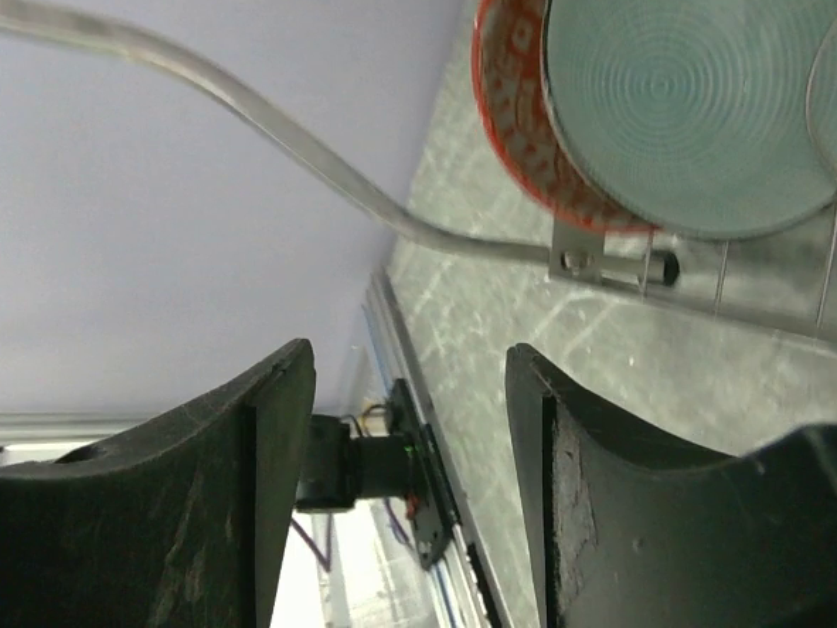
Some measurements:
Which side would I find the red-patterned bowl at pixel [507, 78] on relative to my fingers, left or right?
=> Right
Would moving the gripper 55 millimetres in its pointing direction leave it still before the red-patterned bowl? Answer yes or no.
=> Yes
